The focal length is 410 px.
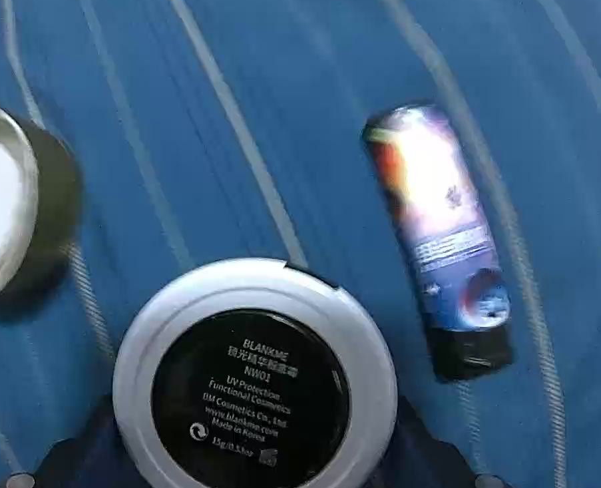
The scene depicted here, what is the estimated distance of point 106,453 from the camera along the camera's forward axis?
79 millimetres

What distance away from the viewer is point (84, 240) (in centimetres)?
10.8

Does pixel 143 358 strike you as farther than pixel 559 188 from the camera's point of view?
No

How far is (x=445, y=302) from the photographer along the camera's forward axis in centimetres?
10.1

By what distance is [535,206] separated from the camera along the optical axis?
108 mm

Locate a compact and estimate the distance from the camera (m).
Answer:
(252,401), 0.083 m

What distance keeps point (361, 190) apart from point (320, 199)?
11 millimetres

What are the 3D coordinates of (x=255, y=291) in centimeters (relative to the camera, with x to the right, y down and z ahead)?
(-0.9, 1.0, 8.4)

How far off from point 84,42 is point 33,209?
6.6 centimetres

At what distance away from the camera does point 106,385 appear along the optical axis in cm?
10.5

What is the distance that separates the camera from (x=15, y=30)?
4.50 inches

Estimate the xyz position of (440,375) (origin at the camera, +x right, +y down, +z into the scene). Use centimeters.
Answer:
(4.0, 3.5, 10.4)

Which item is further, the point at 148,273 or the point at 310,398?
the point at 148,273

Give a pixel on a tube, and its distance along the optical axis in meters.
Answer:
(443, 235), 0.100 meters

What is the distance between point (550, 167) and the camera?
10.9cm

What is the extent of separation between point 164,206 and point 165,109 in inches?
1.16

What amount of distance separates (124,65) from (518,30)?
131 mm

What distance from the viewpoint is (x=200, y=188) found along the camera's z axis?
109 mm
